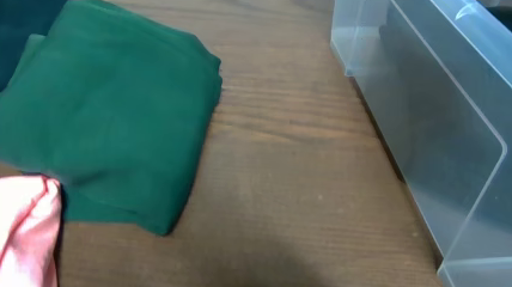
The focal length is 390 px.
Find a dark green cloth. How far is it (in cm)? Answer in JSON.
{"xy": [97, 120], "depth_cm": 23.8}
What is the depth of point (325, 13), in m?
0.45
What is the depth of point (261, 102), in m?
0.34
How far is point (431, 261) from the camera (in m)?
0.24
